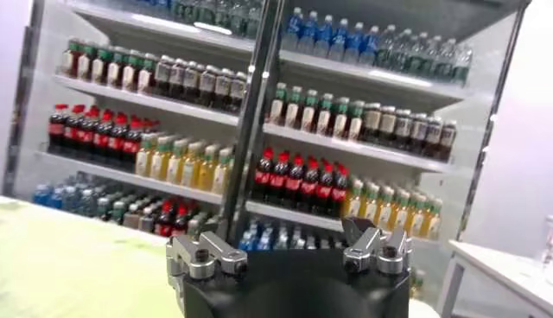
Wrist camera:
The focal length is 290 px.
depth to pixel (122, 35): 50.0in
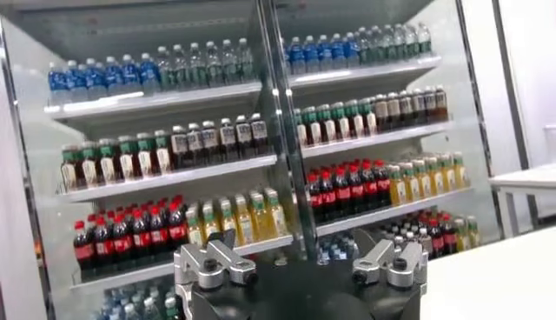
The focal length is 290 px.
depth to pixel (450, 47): 56.0in
